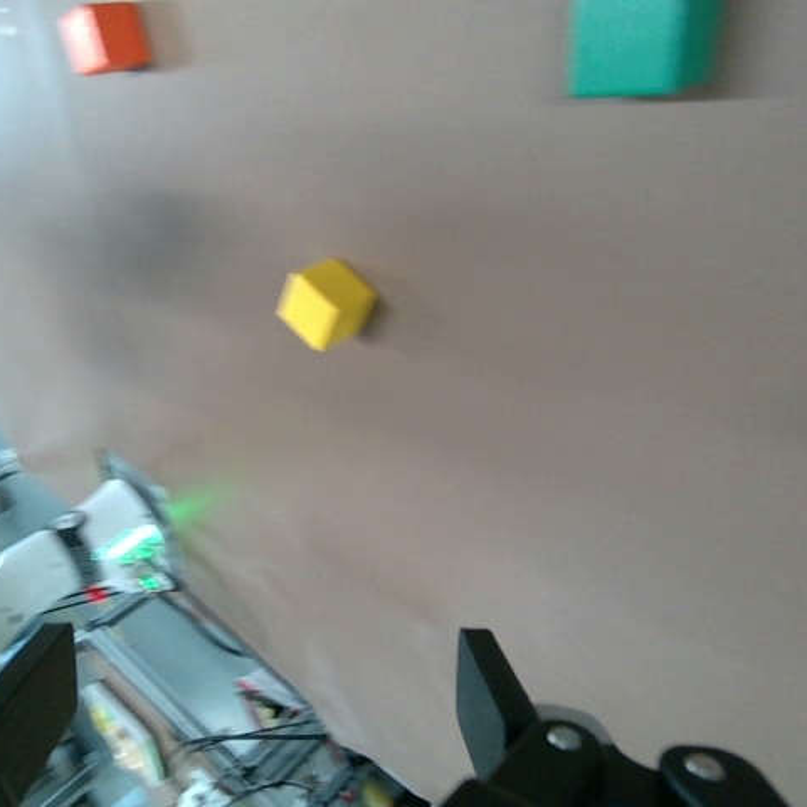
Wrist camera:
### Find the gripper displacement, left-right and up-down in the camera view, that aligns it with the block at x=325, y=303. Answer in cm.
right by 2.1cm, up by 9.9cm

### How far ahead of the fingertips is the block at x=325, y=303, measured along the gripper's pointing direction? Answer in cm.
36.3cm

